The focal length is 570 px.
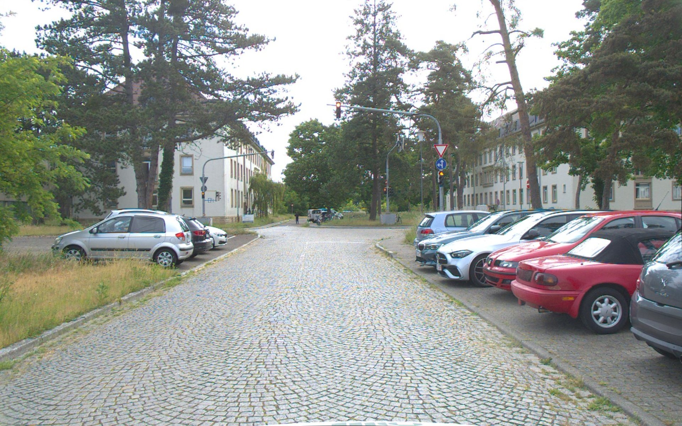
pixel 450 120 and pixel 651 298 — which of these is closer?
pixel 651 298

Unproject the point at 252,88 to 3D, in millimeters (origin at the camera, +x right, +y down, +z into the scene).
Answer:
(-6202, -7567, 37760)

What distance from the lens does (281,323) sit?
7702mm

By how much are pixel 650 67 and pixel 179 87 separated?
2855 centimetres

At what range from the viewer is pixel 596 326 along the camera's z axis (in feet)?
23.7

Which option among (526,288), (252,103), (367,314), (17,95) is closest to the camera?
(526,288)

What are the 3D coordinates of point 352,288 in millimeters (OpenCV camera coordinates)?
(109, 1476, 11305)

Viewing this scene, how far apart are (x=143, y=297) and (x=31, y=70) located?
8914 millimetres

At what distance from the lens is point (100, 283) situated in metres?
11.2

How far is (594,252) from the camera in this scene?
26.0 ft

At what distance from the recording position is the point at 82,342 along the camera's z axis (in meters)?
7.25

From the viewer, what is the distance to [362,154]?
59.1 metres

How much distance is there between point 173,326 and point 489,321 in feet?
14.5

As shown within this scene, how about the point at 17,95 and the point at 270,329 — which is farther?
the point at 17,95

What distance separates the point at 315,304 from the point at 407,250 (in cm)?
1145

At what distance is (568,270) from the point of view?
284 inches

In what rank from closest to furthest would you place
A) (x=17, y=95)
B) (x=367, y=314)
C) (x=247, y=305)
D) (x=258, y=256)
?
(x=367, y=314)
(x=247, y=305)
(x=17, y=95)
(x=258, y=256)

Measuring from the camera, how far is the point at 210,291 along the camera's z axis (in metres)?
11.3

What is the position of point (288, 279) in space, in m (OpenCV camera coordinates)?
(-1.29, 1.49, 12.78)

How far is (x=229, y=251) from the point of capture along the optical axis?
23846mm

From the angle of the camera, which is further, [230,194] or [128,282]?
[230,194]

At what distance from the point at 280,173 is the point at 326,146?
7.33 meters

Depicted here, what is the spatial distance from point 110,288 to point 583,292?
25.8ft
